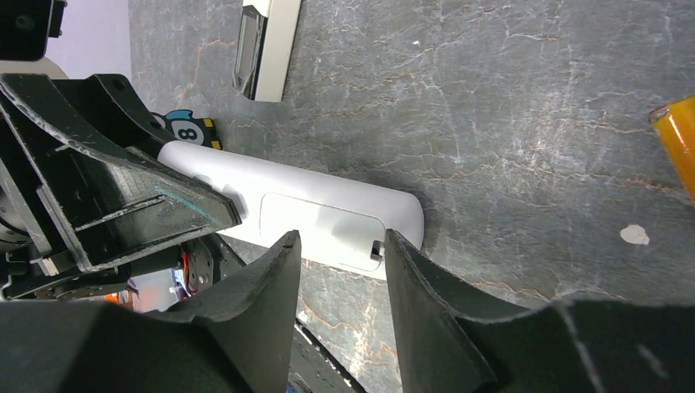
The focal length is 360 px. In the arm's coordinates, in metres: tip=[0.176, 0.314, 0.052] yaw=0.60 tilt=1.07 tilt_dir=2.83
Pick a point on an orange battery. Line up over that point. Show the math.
Orange battery: pixel (672, 119)
Spot straight below the gripper: (361, 234)
Error right in the image ~ 0.097 m
Error up in the image ~ 0.044 m
Image right, in the arm's axes = (cos(yaw), sin(yaw)) = (cos(0.60), sin(0.60)) = (0.825, 0.565)
Image up, in the arm's axes = (-sin(yaw), cos(yaw)) = (-0.565, 0.825)
Move = error right * image right + error up * image up = 0.097 * (0.825, 0.565) + 0.044 * (-0.565, 0.825) = (0.055, 0.091) m
Goal = tip + move = (0.176, 0.314) + (0.055, 0.091) = (0.231, 0.405) m
Distance to move = sqrt(0.055**2 + 0.091**2) = 0.106 m
Lined up to begin with (within 0.02 m)? 0.106 >= 0.02, so no
